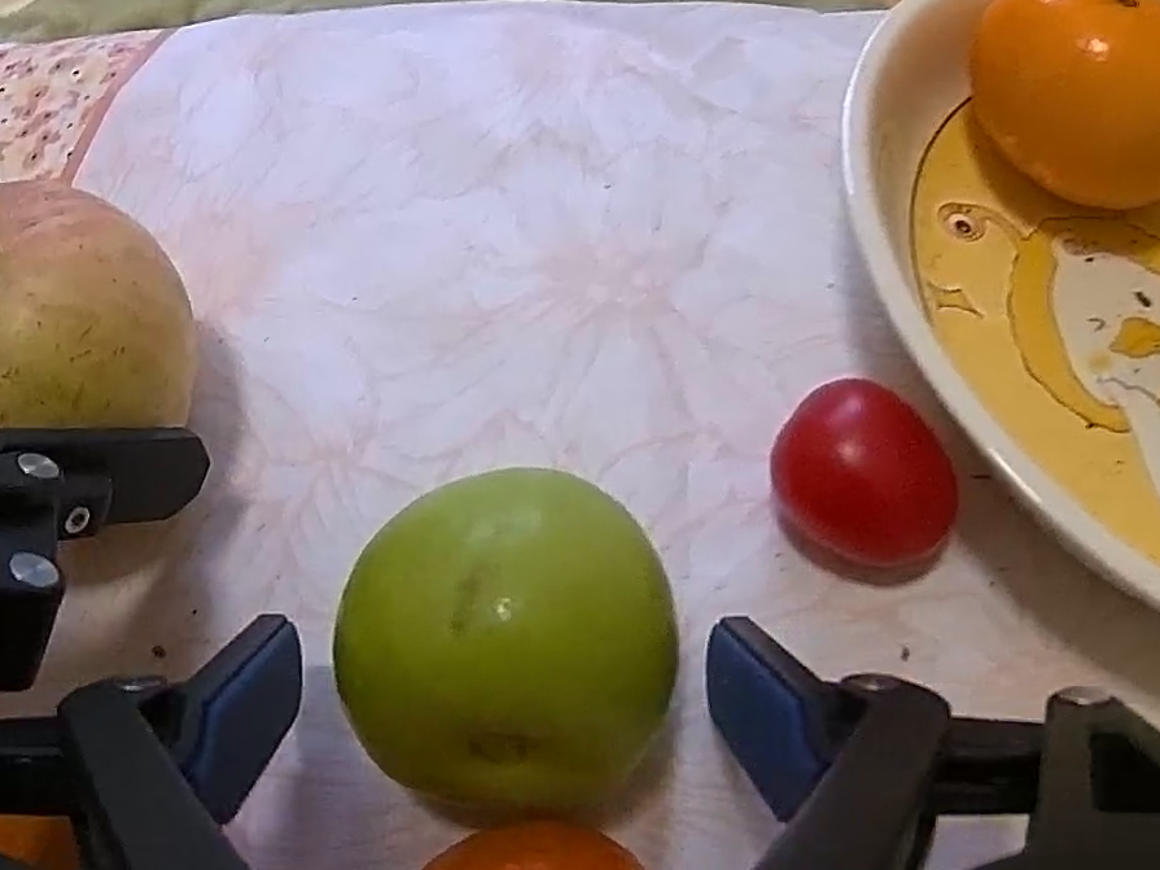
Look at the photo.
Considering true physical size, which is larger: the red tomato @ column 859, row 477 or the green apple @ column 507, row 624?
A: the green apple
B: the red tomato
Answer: A
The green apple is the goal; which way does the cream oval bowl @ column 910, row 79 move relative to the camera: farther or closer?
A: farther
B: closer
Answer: B
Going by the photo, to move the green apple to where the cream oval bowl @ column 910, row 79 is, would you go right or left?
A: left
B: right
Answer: B
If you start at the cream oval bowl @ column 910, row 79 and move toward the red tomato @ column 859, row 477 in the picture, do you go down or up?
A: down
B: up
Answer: A
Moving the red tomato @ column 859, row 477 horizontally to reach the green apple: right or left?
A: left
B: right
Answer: A
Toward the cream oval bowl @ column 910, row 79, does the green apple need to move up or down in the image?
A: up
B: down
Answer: A
